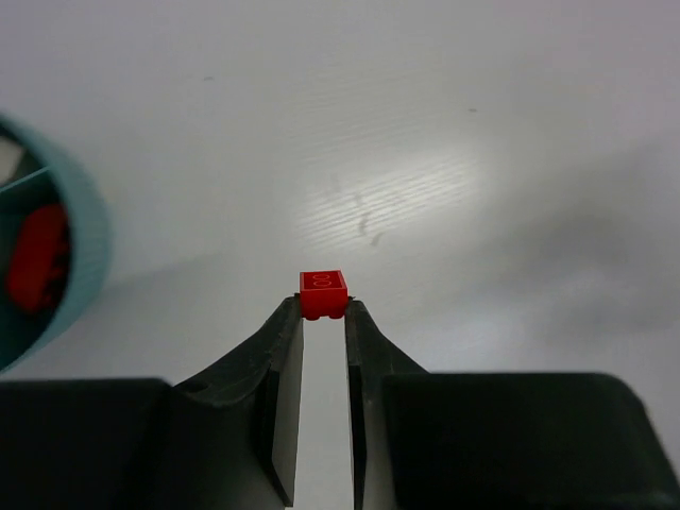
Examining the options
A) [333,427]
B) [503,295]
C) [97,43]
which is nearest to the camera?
[97,43]

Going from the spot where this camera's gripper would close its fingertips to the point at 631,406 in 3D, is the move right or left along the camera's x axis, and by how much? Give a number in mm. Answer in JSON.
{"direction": "right", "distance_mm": 29}

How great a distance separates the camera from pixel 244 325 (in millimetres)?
318

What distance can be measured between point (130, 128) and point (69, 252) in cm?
10.2

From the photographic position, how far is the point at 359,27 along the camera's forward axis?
1.069ft

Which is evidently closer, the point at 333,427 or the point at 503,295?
the point at 333,427

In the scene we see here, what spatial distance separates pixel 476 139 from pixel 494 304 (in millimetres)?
146

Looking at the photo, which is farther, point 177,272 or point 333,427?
point 333,427

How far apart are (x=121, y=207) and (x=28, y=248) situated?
73 mm

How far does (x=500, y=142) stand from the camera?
1.196 ft

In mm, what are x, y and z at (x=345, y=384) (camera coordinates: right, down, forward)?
(1, 106, 342)

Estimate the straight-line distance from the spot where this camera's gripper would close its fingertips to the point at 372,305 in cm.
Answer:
19.7

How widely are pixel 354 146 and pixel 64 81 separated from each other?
206 millimetres

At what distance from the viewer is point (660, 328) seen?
42.6cm

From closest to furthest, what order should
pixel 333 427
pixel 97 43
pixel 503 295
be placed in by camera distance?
pixel 97 43 < pixel 333 427 < pixel 503 295

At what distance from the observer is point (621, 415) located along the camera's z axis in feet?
0.103

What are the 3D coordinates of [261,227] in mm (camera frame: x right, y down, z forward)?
(-62, -21, 316)

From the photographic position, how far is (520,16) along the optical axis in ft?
1.187

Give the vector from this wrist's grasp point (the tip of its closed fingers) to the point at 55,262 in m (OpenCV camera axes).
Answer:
(-0.155, -0.014, 0.082)

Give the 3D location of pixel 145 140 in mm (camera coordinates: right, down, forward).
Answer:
(-140, -81, 292)

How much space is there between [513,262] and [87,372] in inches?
13.91

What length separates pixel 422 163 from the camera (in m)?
0.347

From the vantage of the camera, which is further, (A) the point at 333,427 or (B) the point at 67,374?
(A) the point at 333,427

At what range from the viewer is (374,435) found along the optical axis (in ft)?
0.163

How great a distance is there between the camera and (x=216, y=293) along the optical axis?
1.020 ft

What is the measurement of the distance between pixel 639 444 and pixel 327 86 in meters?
0.328

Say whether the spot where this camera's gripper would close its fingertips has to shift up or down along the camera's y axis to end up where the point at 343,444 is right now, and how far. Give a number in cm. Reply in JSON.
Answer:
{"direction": "down", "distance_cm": 13.9}
